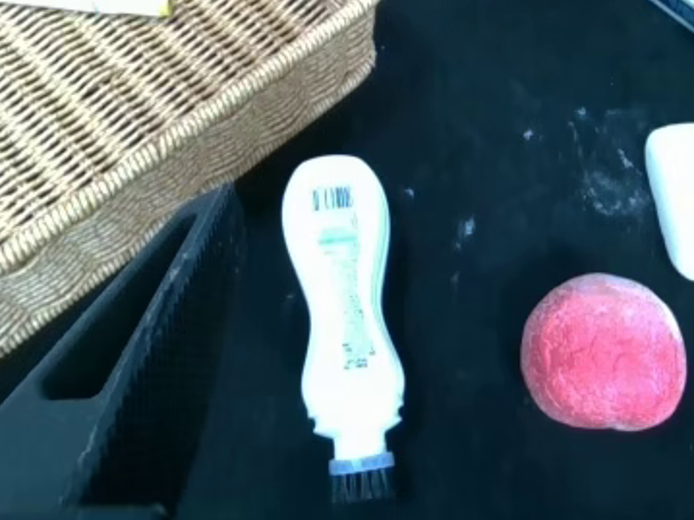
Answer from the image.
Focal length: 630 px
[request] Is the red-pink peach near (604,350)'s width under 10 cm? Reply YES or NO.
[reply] YES.
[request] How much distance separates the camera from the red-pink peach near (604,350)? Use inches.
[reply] Approximately 9.5 in.
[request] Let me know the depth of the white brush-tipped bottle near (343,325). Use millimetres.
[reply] Approximately 260 mm.
